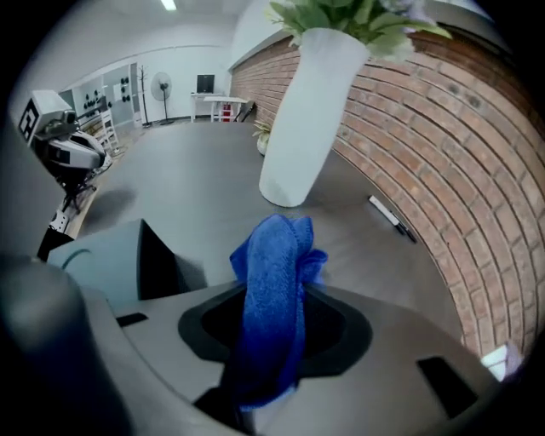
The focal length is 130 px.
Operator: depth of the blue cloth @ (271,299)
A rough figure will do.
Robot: 68 mm
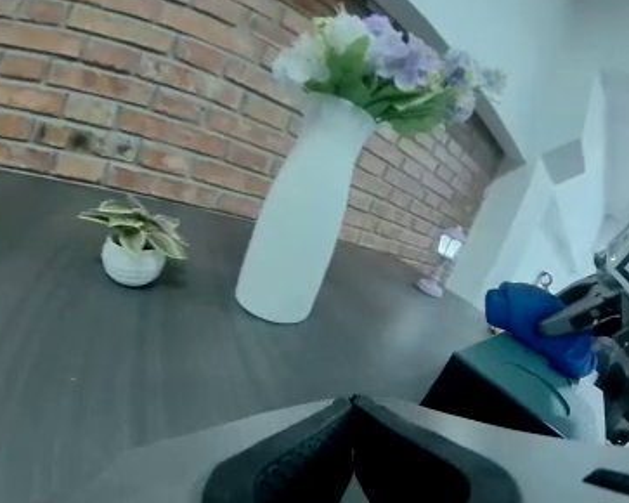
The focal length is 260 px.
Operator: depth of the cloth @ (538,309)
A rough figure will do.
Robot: 272 mm
